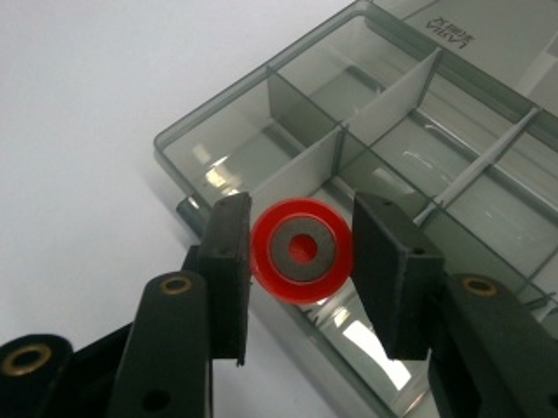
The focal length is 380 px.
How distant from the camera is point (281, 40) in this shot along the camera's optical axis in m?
0.236

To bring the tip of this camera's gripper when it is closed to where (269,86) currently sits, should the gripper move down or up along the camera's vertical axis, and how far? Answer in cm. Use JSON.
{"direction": "up", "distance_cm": 6.6}

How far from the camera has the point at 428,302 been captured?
7.2cm

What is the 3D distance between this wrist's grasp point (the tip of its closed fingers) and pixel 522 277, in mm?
79

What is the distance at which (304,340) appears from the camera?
161 mm

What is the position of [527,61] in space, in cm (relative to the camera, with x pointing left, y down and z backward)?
(-14.2, -8.4, -22.0)

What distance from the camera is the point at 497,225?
7.02 inches

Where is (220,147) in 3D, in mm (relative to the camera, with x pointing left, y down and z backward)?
(30, -32, -193)

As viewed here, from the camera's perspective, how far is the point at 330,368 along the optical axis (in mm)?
155

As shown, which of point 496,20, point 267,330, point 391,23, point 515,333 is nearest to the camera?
point 515,333

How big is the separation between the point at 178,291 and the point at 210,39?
213 mm

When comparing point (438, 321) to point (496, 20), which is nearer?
point (438, 321)

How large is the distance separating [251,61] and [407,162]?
11.1 cm

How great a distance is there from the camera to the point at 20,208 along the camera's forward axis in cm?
19.4

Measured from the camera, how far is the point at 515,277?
0.130 metres

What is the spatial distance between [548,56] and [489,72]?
1.44 inches

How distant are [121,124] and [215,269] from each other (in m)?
0.173

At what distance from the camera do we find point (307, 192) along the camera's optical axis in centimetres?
18.4

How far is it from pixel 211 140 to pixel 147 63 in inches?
3.53

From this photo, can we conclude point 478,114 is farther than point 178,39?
No

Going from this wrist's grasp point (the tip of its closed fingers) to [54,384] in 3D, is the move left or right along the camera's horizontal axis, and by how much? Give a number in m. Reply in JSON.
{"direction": "left", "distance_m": 0.035}

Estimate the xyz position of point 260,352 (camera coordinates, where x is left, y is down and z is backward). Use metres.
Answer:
(0.008, 0.061, -0.160)

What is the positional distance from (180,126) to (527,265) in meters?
0.164

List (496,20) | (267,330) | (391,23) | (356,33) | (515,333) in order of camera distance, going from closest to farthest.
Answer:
(515,333) → (267,330) → (391,23) → (356,33) → (496,20)

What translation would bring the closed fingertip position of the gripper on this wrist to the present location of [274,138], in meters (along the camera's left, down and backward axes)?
(0.007, -0.044, -0.090)

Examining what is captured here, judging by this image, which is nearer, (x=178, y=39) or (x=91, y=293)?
(x=91, y=293)

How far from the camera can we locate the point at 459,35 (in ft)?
0.757
